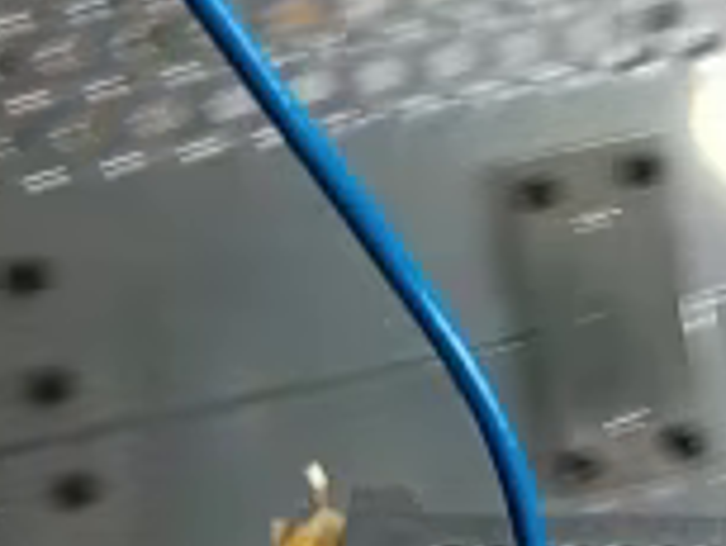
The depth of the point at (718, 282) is 40.8cm.
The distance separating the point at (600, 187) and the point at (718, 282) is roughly 4.6cm.
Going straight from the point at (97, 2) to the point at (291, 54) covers 5.1cm.
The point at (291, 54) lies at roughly 39.8cm from the camera.
